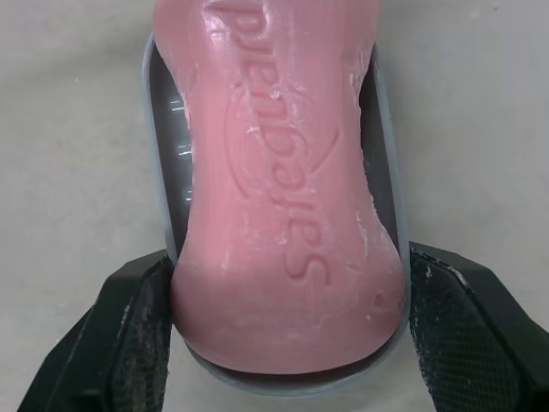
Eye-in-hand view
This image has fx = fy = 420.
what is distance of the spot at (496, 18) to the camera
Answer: 0.13 meters
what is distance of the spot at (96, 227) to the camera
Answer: 0.13 meters
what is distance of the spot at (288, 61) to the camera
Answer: 0.08 meters
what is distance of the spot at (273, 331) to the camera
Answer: 0.08 meters
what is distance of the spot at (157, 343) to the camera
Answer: 0.08 meters
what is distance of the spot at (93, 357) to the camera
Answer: 0.06 meters
